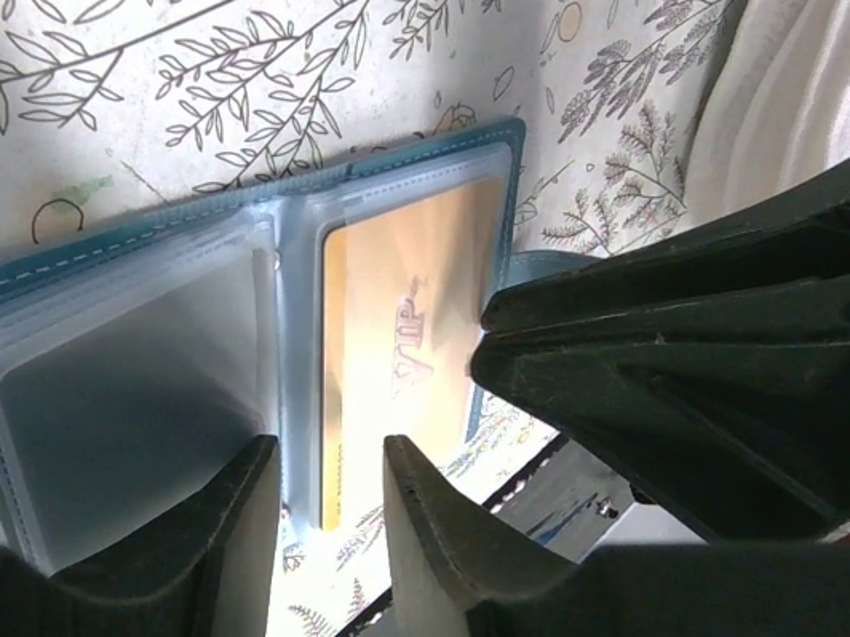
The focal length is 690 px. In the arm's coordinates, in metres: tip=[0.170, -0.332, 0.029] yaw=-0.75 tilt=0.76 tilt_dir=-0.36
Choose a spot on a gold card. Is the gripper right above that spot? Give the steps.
Gold card: pixel (406, 262)
Where the gripper would land: (309, 422)
Gap right in the picture ≈ 0.028 m
Gap up in the picture ≈ 0.030 m
Picture right, in the arm's axes = (cos(yaw), sin(yaw)) = (cos(-0.75), sin(-0.75)) = (0.732, -0.682)
Picture up, in the arm's axes = (-sin(yaw), cos(yaw)) = (0.682, 0.732)
Move = gap right × picture right + gap up × picture up = 0.028 × (0.732, -0.682) + 0.030 × (0.682, 0.732) = (0.041, 0.003) m
Target = tip + move = (0.170, -0.332) + (0.041, 0.003) = (0.211, -0.329) m
Distance to move = √(0.041² + 0.003²) = 0.041 m
Lined up (within 0.02 m)? 0.041 ≥ 0.02, so no
